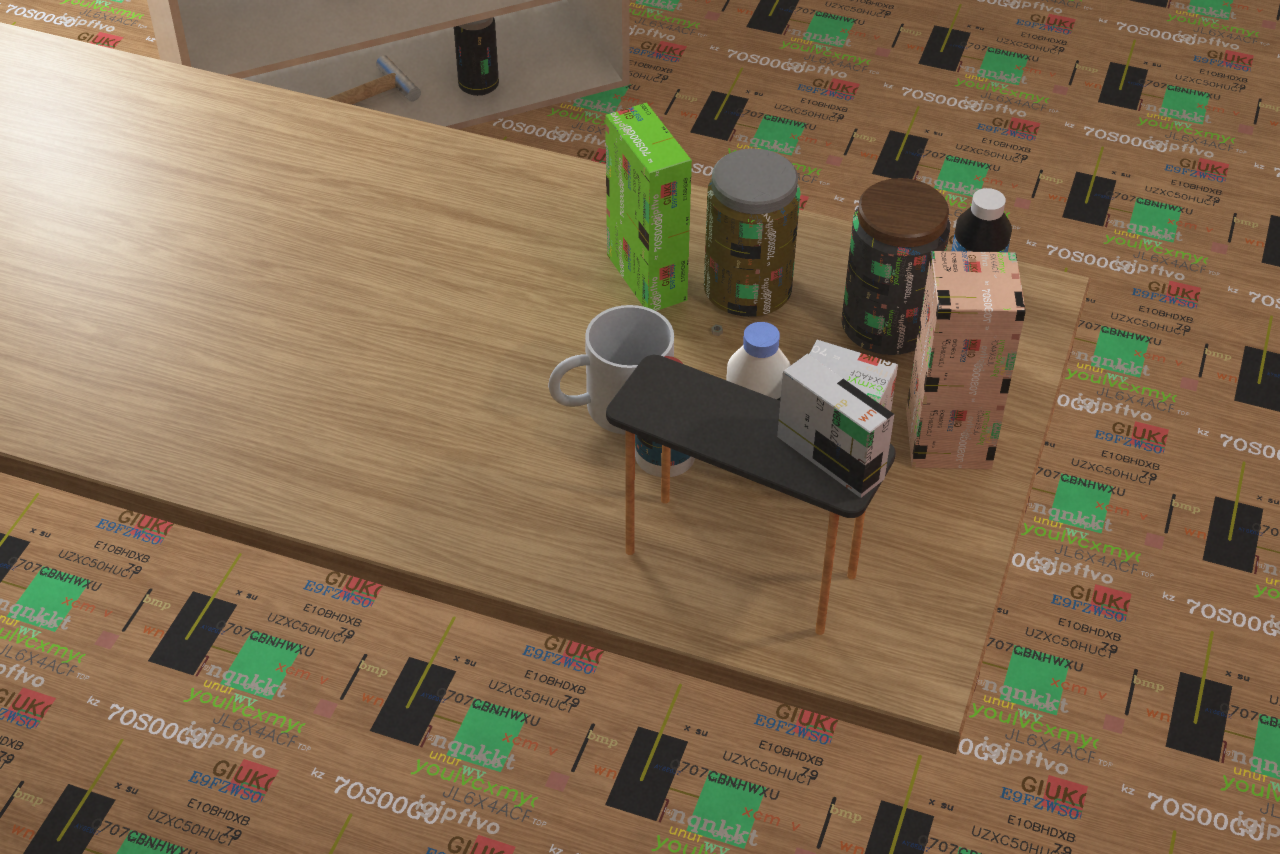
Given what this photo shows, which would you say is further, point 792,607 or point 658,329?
point 658,329

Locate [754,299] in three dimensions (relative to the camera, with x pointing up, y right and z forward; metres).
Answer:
(0.119, 0.107, 1.772)

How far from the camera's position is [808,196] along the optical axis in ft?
10.190

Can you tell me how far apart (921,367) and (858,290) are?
13.2 centimetres

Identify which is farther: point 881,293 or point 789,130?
point 789,130

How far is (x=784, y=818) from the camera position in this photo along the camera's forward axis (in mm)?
2323

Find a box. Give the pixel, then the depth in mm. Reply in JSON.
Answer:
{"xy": [964, 358], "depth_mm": 1566}

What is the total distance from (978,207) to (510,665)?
3.337 ft

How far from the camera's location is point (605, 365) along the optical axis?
64.48 inches

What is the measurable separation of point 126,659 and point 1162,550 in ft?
4.606

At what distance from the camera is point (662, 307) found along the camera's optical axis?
1.801 m

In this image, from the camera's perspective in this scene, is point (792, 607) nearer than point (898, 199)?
Yes

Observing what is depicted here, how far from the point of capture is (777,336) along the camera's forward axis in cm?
158.8

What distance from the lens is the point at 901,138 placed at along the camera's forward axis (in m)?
3.208

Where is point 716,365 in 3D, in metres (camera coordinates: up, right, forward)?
(0.057, 0.071, 1.753)

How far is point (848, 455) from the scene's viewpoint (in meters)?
1.407

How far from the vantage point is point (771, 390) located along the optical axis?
1603 mm

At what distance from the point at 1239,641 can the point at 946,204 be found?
1.088 meters
